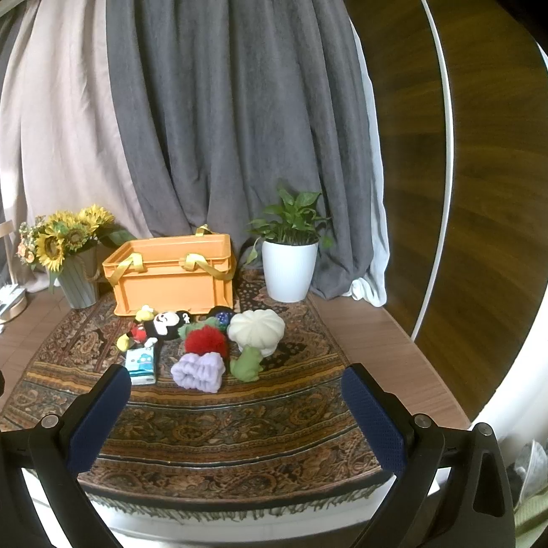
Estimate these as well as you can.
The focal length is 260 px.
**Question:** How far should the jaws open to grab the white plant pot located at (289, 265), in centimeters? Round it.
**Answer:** about 12 cm

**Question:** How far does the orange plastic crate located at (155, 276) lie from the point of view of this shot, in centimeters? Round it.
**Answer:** about 56 cm

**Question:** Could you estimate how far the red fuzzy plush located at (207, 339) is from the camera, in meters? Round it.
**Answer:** about 0.44 m

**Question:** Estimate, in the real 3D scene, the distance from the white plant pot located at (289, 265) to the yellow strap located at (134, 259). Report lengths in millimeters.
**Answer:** about 346 mm

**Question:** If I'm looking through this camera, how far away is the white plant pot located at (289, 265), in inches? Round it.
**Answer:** about 23 in

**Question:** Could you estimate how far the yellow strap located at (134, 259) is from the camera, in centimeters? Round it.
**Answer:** about 52 cm

